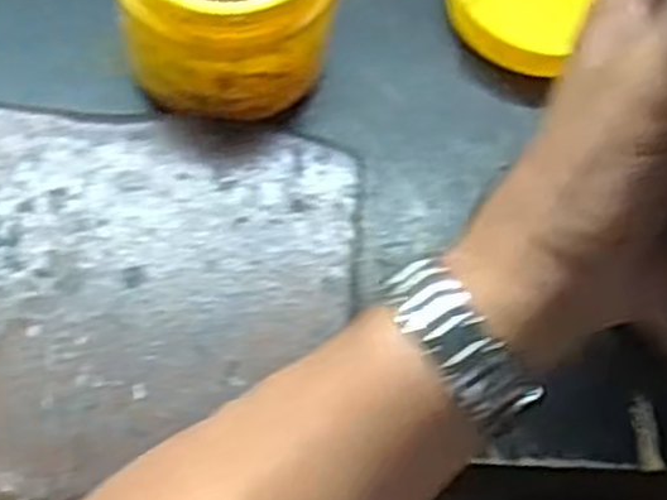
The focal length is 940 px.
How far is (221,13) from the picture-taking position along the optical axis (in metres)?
0.366

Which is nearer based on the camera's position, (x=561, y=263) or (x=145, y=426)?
(x=561, y=263)

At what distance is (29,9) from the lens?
0.454 meters

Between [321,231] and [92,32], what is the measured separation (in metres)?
0.158

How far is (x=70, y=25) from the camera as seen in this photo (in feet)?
1.490

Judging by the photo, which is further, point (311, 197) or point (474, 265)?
point (311, 197)

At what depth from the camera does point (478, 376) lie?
0.854 feet

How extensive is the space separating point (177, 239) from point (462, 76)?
16.5 centimetres

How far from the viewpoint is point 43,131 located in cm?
40.6

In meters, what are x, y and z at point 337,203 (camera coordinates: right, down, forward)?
(0.001, -0.020, 0.411)

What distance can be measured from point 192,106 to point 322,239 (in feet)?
0.270

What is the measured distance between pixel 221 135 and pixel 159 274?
72mm

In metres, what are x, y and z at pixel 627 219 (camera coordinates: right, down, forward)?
(0.073, -0.008, 0.248)

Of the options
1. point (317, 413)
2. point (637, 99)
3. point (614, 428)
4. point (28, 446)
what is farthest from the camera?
point (614, 428)

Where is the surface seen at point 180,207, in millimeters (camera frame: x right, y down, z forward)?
(-66, -18, 401)

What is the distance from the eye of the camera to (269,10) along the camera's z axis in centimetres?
37.0

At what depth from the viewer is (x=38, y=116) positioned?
0.410 metres

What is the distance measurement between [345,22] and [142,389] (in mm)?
211

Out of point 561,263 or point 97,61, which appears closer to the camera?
point 561,263

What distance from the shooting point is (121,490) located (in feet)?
0.898

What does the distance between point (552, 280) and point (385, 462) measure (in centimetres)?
6.6

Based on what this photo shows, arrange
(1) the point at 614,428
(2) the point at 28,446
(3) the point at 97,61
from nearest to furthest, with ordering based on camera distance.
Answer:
1. (2) the point at 28,446
2. (1) the point at 614,428
3. (3) the point at 97,61

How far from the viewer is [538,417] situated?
15.53 inches
